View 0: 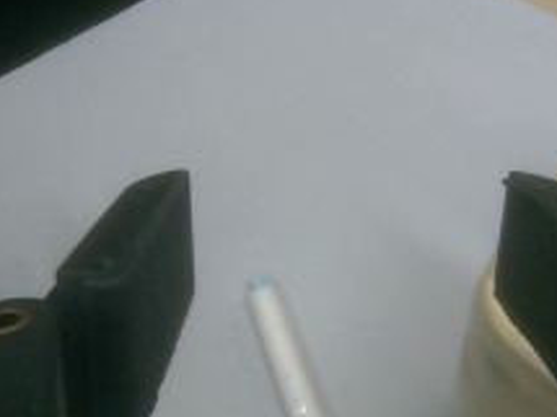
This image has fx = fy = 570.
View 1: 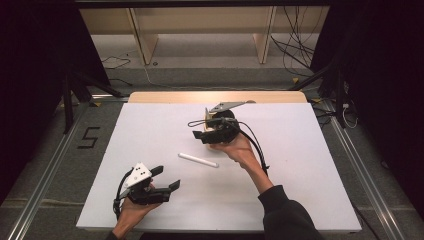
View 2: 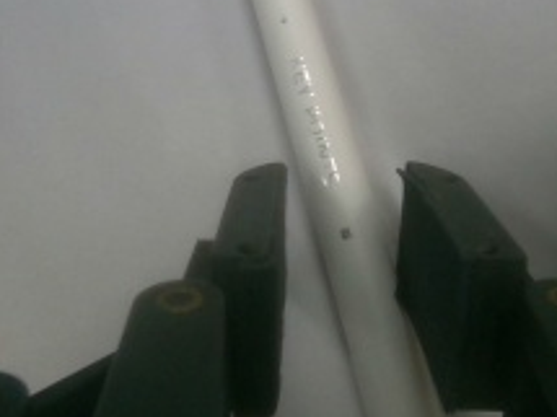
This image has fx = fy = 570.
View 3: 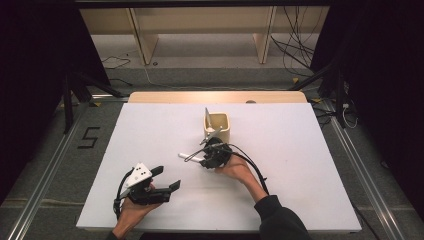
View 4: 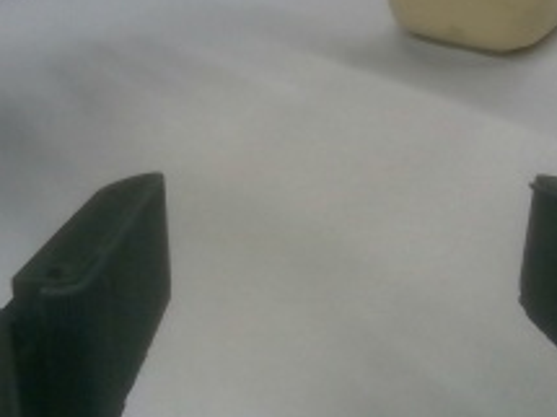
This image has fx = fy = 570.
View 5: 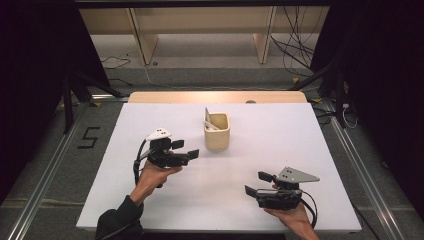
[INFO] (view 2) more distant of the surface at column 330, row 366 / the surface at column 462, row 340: surface at column 330, row 366
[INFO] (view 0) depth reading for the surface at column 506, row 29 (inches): 13.7
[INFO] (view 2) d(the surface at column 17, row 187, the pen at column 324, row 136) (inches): 2.8
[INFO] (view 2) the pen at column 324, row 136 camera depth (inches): 4.5
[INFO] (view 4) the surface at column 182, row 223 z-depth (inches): 9.2
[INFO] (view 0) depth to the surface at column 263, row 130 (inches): 13.0
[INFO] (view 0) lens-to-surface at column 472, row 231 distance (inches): 10.6
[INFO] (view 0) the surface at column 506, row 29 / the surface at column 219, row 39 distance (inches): 7.5
